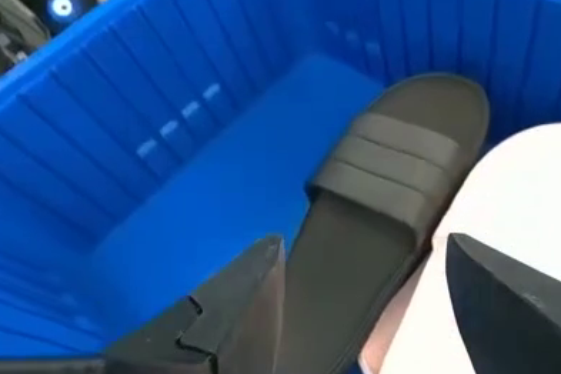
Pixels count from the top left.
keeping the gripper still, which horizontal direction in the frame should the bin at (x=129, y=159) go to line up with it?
right
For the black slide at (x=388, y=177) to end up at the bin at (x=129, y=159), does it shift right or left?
left
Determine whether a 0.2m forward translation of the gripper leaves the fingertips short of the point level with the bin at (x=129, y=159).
yes
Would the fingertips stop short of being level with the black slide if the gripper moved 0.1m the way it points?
yes
